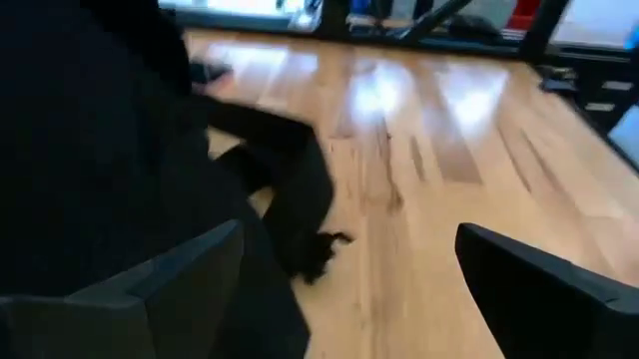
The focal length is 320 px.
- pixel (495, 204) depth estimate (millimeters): 301
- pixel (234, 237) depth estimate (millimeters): 94
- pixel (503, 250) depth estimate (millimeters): 81
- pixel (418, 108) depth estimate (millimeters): 434
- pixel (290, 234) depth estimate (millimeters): 245
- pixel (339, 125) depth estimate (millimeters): 389
